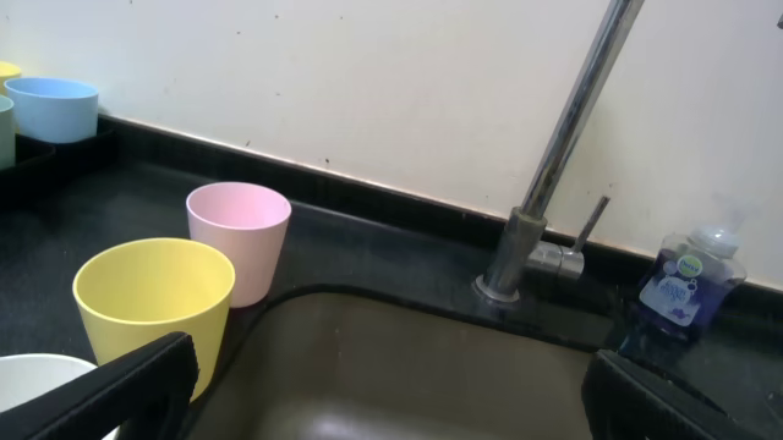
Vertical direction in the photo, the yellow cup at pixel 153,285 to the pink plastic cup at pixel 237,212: up.
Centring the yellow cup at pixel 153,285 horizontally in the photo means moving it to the right.
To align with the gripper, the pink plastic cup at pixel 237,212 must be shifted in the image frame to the right.
